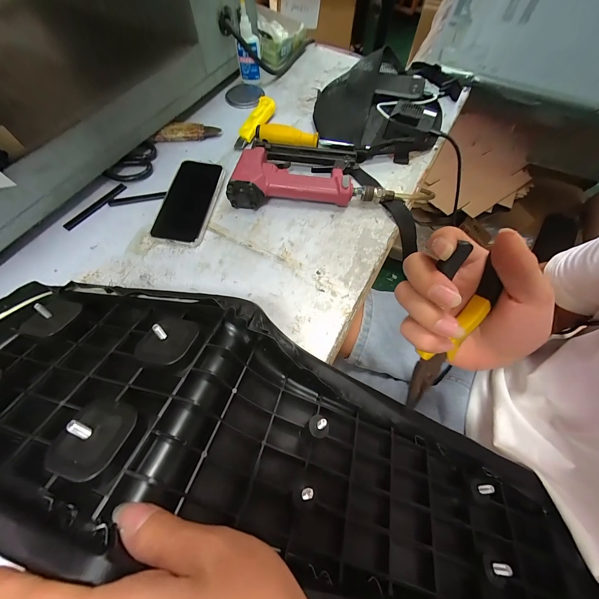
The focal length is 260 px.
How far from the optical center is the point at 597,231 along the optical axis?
1.30 metres

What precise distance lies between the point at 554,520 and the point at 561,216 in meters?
1.70

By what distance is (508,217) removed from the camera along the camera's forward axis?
45.58 inches

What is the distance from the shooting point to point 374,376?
46.2 centimetres

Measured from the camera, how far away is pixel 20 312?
0.28 metres

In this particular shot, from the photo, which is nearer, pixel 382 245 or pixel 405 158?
pixel 382 245

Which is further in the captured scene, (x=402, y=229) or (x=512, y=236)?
(x=402, y=229)

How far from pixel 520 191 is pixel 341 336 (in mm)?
1169

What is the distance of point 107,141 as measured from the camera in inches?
16.51

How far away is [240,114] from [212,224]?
11.68 inches

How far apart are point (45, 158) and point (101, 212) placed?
8.6 cm

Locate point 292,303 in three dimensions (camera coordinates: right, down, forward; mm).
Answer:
(-9, 6, 350)

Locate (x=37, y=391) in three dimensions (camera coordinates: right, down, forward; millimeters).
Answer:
(-218, 77, 213)

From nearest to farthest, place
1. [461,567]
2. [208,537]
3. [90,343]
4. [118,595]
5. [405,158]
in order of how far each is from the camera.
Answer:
[118,595], [208,537], [461,567], [90,343], [405,158]

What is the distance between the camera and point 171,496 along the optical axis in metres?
0.17

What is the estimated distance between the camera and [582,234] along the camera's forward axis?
1.34m

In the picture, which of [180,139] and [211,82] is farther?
[211,82]

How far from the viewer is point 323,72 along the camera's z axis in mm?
620

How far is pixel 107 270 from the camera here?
1.204 ft

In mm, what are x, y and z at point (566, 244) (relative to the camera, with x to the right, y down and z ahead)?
(1432, -298, 1376)

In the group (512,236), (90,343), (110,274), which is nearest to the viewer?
(512,236)

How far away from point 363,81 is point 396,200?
30.6 centimetres

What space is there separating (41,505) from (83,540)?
0.131ft
